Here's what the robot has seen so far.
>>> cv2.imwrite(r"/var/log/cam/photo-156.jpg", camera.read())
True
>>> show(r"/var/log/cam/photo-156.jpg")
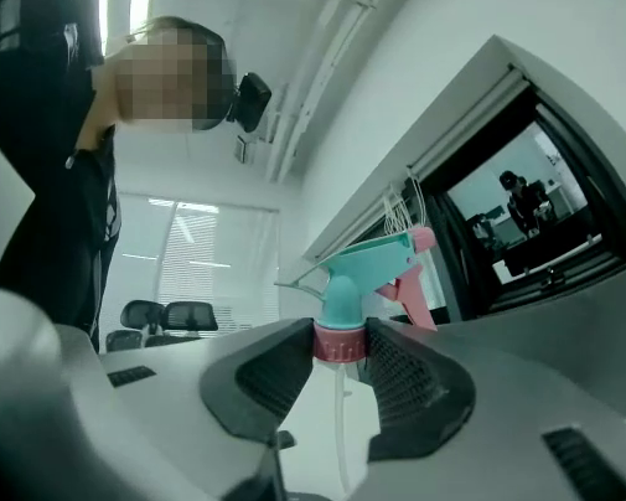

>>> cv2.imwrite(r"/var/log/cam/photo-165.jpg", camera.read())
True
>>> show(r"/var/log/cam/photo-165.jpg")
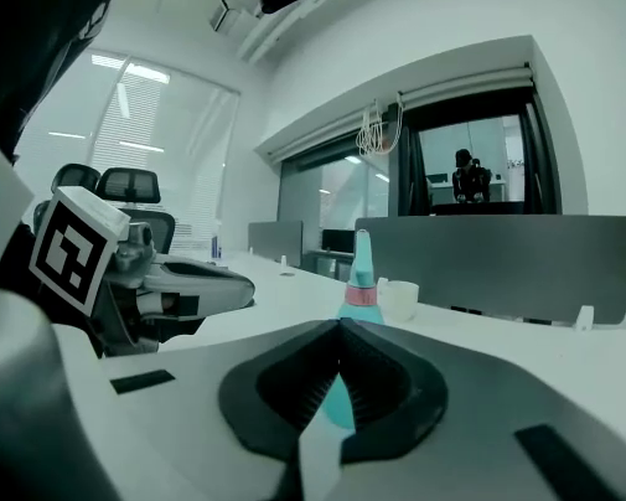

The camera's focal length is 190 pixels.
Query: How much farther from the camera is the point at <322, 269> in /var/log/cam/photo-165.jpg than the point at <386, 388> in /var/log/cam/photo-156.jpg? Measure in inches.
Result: 82.8 in
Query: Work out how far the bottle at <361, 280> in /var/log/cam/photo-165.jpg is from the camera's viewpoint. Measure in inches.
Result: 6.2 in
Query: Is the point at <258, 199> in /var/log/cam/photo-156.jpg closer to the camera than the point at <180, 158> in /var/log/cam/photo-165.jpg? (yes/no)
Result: no
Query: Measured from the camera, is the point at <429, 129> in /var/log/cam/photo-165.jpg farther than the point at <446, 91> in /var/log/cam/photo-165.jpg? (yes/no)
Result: yes
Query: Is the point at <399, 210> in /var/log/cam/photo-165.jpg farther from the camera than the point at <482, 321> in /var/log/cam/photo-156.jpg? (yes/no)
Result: yes
